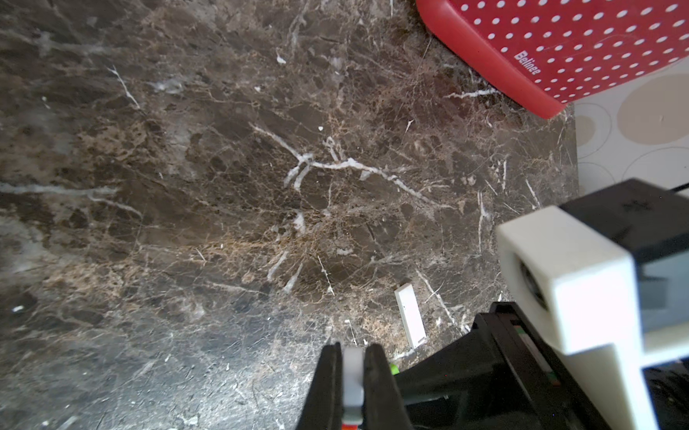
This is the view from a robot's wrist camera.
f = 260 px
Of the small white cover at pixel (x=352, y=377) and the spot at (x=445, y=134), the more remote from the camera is the spot at (x=445, y=134).
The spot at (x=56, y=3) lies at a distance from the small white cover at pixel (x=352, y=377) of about 236 mm.
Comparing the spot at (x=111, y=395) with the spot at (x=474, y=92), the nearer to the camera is the spot at (x=111, y=395).
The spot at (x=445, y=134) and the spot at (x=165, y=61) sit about 263 mm from each other.
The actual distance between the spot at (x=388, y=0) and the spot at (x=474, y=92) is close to 148 mm.
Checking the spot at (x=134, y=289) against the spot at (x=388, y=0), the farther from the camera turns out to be the spot at (x=388, y=0).
